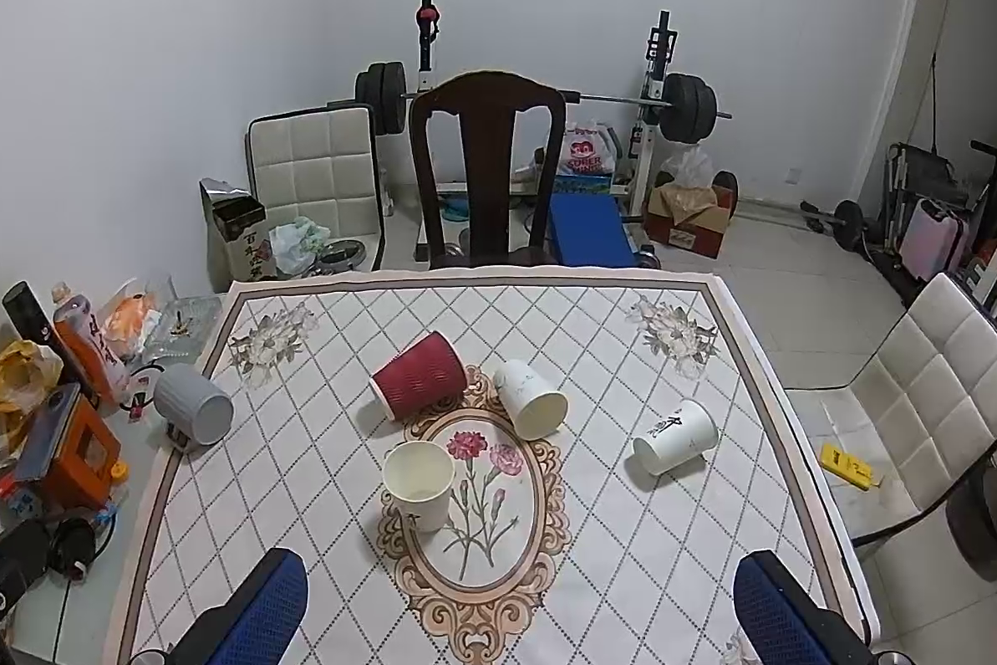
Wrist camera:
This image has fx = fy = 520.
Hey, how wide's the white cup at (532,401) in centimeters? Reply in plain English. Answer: The white cup at (532,401) is approximately 6.4 centimetres in width.
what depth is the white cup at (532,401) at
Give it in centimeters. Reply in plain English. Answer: The distance from the camera to the white cup at (532,401) is 59.7 centimetres.
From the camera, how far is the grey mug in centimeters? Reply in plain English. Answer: From the viewpoint of this photo, the grey mug is 56.0 centimetres away.
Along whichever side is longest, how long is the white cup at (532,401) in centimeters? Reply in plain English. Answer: The longest measurement of the white cup at (532,401) is around 10.5 centimetres.
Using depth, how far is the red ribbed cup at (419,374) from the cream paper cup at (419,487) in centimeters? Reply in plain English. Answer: The actual distance between the red ribbed cup at (419,374) and the cream paper cup at (419,487) is close to 16.9 centimetres.
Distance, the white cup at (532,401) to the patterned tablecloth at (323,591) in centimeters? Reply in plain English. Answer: From the white cup at (532,401) to the patterned tablecloth it is 31.9 centimetres.
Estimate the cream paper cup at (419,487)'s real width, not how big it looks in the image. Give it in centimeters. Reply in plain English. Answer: Edge to edge, the cream paper cup at (419,487) spans 7.0 centimetres.
